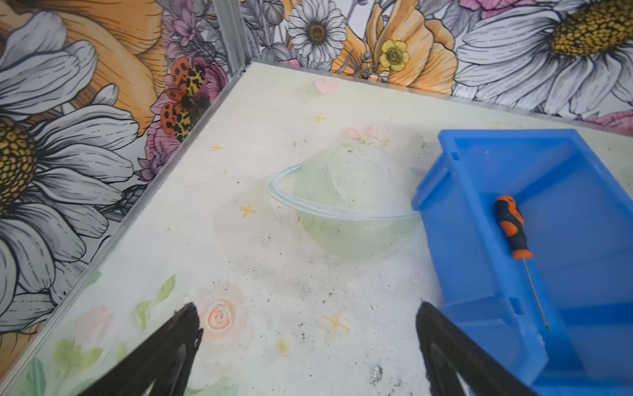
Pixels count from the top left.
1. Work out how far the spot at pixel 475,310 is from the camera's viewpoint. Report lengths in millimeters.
198 mm
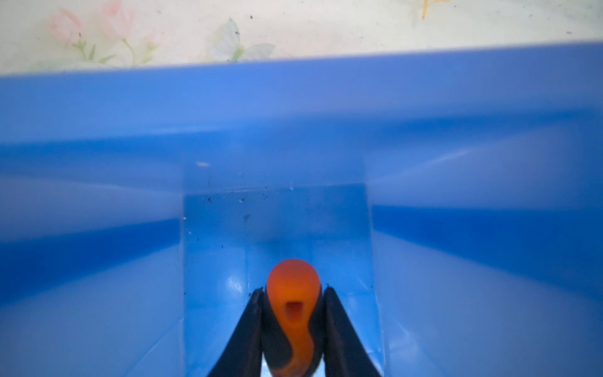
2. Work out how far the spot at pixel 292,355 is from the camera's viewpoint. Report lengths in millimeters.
71 mm
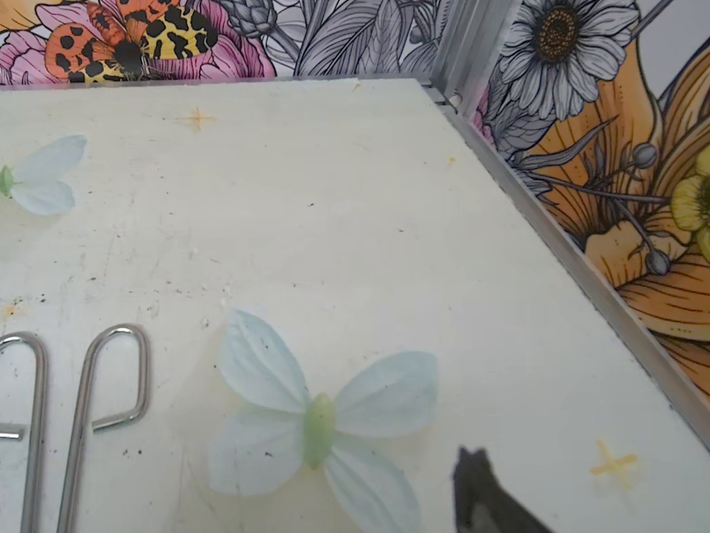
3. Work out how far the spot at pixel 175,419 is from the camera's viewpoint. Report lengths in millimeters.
195 mm
